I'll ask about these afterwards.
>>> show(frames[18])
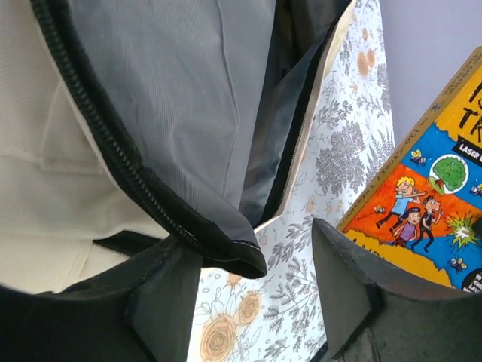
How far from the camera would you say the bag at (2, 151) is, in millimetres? 118 mm
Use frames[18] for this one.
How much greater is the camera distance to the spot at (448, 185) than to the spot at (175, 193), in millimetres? 112 mm
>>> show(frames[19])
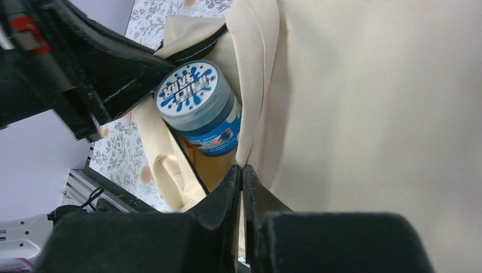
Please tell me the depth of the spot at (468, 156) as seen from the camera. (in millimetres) 157 mm
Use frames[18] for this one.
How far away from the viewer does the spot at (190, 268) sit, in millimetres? 119 mm
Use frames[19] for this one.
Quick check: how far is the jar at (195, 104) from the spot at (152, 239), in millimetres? 167 mm
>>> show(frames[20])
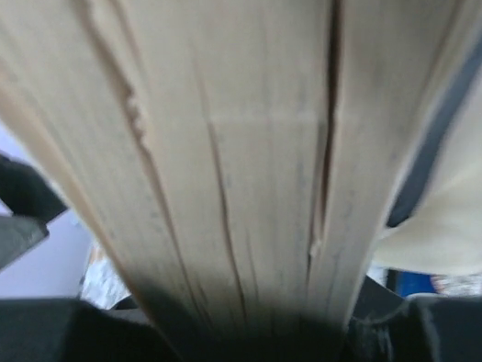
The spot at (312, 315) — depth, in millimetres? 65 mm
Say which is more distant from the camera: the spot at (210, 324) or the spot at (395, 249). the spot at (395, 249)
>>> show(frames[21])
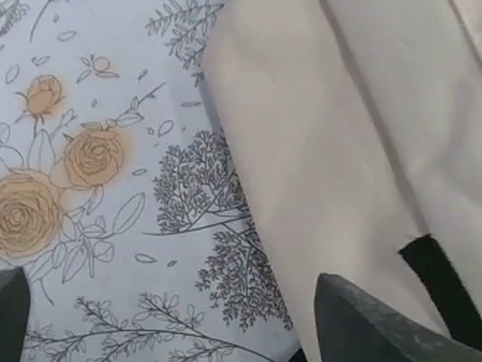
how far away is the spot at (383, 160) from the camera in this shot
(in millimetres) 197 mm
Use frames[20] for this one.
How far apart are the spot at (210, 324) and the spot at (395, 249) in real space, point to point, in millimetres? 241 mm
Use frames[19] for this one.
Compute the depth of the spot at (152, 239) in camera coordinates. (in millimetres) 32 mm
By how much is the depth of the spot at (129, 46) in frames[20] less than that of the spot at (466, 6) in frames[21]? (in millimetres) 139 mm
